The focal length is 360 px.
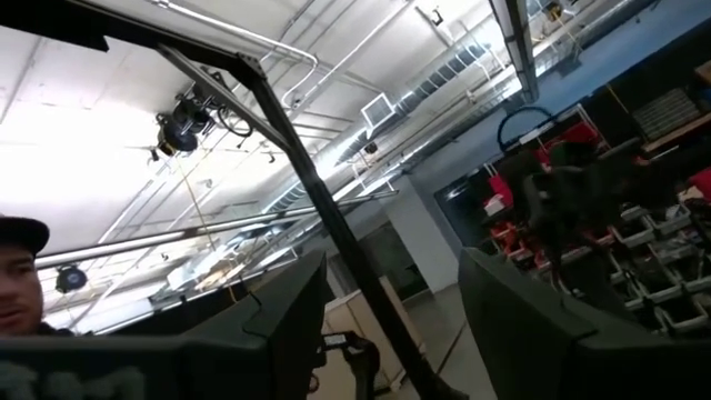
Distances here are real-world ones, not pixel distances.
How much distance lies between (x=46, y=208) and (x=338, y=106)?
271.0cm

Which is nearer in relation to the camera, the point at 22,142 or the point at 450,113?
the point at 22,142

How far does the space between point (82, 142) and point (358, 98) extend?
8.256 feet

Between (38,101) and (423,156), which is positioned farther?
(423,156)

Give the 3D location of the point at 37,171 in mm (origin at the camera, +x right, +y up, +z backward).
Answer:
(-2237, 212, -2501)

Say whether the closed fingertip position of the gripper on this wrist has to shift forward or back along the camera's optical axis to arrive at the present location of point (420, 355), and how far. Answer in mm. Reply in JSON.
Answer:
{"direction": "forward", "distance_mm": 594}

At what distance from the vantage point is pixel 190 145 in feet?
9.12

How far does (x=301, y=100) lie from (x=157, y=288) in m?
3.16

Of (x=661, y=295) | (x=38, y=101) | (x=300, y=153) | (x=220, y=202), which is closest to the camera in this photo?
(x=300, y=153)

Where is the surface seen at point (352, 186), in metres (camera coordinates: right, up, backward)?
(-0.059, 0.229, -5.234)

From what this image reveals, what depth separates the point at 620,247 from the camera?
76.27 inches

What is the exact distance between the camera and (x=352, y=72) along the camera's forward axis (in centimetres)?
346.6

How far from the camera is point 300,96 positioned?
3383mm

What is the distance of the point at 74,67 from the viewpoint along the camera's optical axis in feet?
6.69

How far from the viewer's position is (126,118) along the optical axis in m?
2.53

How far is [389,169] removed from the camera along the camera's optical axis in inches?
212.51

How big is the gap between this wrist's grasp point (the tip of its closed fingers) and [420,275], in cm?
524.0

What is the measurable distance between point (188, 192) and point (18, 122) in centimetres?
164.4

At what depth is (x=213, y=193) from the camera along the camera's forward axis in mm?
3989

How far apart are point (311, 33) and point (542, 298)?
120.03 inches

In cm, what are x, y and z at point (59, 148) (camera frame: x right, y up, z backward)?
(-202.5, 36.5, -243.3)

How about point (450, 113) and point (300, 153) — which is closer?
point (300, 153)

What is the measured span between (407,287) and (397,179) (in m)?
1.61

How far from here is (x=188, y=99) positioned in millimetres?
2565

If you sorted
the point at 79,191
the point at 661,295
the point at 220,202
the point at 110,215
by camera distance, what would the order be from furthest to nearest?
1. the point at 220,202
2. the point at 110,215
3. the point at 79,191
4. the point at 661,295

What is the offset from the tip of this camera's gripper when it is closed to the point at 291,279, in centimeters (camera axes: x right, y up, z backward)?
(-2.5, 0.1, 2.7)

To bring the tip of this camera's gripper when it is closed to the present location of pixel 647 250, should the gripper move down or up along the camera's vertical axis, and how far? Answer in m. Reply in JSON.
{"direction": "down", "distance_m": 0.238}
